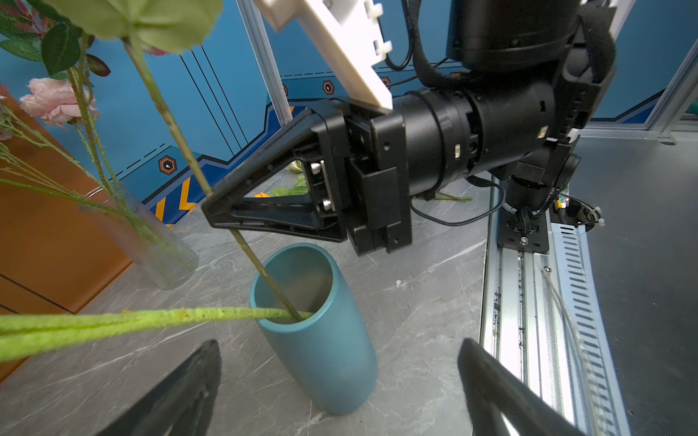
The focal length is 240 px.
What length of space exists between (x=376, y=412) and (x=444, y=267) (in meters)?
0.22

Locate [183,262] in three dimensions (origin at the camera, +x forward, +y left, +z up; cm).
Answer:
(49.8, 32.0, -9.5)

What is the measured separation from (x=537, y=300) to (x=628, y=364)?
0.315ft

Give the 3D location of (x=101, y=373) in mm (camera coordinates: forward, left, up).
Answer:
(401, 392, -247)

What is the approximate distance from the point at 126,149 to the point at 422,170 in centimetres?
69.3

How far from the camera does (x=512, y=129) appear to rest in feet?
0.45

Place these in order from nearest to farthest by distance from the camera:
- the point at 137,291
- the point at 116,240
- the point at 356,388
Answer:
the point at 356,388 < the point at 116,240 < the point at 137,291

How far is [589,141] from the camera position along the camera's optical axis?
0.55m

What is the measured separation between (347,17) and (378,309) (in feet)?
1.17

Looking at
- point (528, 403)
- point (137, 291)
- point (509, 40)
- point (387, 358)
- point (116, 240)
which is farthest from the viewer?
point (137, 291)

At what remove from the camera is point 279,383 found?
0.34m

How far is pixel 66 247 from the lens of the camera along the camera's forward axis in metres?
0.50

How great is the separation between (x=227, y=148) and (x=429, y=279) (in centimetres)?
70.7

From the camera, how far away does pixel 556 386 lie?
0.28 meters

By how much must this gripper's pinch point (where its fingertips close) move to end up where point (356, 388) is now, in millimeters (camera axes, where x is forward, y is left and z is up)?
(168, -18, -125)

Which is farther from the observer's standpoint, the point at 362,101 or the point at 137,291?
the point at 137,291

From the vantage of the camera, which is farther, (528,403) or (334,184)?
(334,184)

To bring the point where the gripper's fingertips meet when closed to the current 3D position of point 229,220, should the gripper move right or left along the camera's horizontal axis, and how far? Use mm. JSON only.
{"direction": "left", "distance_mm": 63}

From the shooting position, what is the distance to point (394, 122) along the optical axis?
105 mm

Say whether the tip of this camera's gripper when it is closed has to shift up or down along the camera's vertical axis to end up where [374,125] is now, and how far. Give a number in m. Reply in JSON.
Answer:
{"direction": "up", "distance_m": 0.086}

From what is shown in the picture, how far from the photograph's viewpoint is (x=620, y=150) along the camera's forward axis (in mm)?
513

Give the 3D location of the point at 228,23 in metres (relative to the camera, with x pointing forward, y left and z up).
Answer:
(0.725, 0.331, 0.526)

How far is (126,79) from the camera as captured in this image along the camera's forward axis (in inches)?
21.26

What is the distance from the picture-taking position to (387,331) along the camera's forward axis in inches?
14.09

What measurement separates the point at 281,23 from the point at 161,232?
1.614 feet

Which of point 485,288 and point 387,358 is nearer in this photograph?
point 387,358

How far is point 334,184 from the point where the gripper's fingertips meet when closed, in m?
0.07
